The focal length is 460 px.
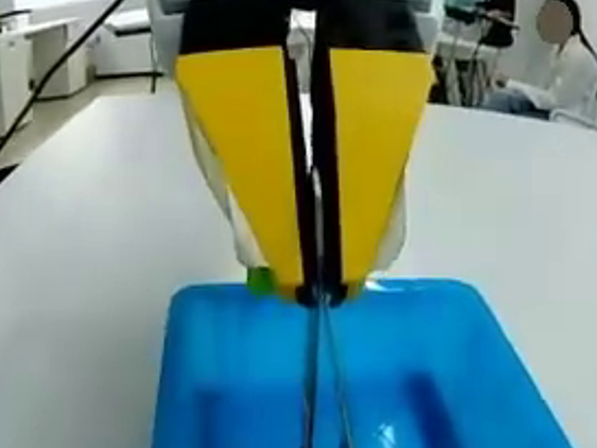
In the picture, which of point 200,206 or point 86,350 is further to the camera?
point 200,206

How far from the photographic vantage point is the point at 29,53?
10.257 ft

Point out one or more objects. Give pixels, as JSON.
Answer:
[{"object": "tweezers", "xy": [324, 390]}]

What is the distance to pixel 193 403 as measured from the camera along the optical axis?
0.166 metres

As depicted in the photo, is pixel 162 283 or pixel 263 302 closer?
pixel 263 302

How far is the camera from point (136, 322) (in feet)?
0.748

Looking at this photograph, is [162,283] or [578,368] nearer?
[578,368]

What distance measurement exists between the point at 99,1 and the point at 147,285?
4.547 metres

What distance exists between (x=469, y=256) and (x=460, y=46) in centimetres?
201.3

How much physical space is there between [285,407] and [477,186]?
1.020 feet

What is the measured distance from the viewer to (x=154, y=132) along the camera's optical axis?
0.500 m

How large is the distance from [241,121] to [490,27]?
93.55 inches

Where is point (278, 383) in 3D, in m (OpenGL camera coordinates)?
(-0.009, -0.067, -0.188)

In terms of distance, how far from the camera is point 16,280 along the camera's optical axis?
0.251 m

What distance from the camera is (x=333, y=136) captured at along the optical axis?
8.2cm

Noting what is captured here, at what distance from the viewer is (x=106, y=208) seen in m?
0.337

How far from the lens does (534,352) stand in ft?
0.716

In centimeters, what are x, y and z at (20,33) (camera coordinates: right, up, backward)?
(-207.3, 145.6, -278.4)
